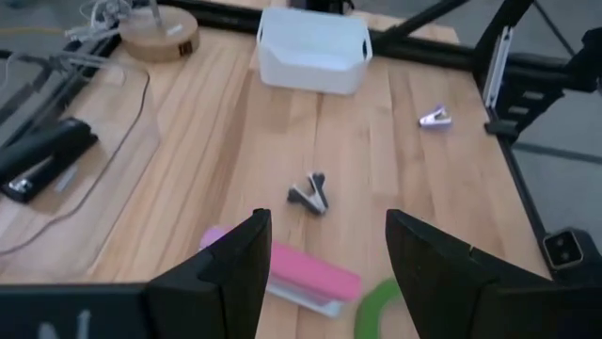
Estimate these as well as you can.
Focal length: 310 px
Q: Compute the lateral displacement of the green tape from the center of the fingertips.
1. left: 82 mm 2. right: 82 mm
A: 2.
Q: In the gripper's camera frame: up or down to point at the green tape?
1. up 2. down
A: 2.
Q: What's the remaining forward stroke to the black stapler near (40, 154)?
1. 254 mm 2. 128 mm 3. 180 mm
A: 1.
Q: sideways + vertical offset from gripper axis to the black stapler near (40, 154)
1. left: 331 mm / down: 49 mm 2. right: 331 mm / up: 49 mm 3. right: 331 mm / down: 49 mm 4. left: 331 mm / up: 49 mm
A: 1.
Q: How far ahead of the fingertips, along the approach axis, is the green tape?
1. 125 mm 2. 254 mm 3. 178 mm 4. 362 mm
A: 3.
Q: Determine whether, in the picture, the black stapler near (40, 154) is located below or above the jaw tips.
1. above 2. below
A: 1.
